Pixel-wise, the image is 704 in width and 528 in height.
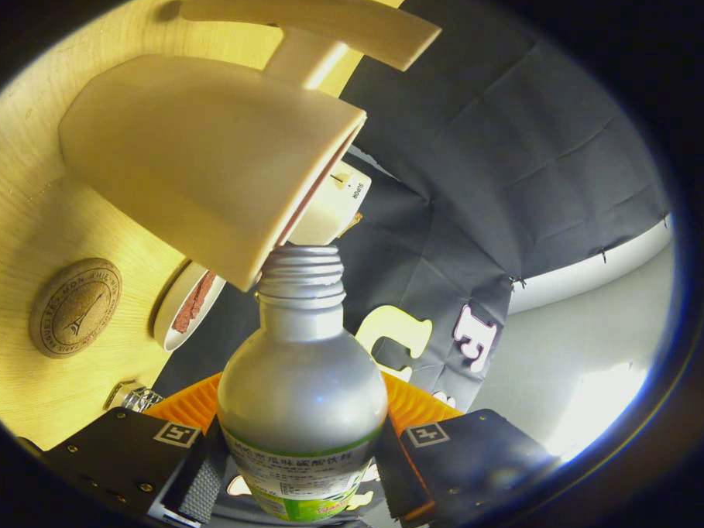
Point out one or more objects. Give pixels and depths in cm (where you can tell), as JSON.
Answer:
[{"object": "cream-coloured plastic cup", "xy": [205, 155], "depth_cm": 4.4}, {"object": "pale wooden tabletop", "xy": [4, 213]}]

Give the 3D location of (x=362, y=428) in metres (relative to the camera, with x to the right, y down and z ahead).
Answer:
(0.007, 0.065, 0.071)

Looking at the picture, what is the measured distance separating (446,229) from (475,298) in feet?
1.296

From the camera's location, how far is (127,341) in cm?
17.1

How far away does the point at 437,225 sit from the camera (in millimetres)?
1069

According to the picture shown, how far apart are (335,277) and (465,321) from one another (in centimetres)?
111.9

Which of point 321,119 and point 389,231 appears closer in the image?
point 321,119

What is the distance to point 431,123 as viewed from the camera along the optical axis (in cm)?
81.3

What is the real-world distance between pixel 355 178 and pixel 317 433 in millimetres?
402

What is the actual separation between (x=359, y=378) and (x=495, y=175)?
1.193 metres

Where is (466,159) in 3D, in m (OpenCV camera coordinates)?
(0.503, -0.494, 0.910)

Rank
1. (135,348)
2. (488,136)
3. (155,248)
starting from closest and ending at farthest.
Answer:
(155,248) → (135,348) → (488,136)

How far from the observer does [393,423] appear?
0.262 ft

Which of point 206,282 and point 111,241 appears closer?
point 111,241

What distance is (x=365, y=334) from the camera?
753 mm

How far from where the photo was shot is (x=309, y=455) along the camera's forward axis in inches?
2.38

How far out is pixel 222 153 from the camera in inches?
1.75

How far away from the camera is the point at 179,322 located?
0.878 ft
